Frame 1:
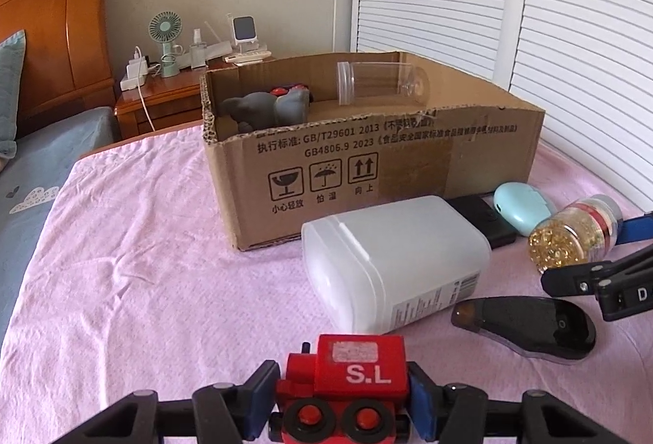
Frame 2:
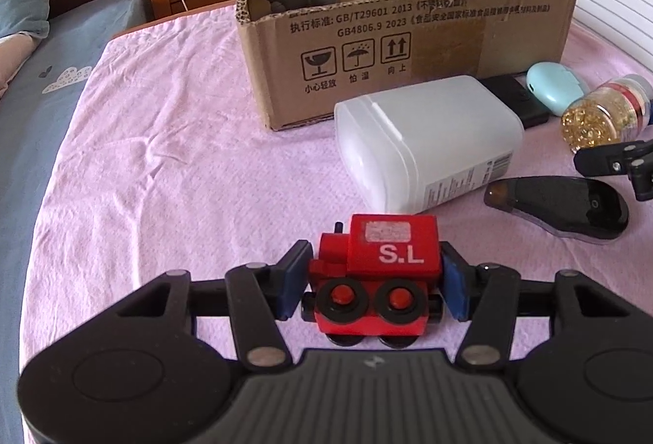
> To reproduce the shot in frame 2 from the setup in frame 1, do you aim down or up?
down
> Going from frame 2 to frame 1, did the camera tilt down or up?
up
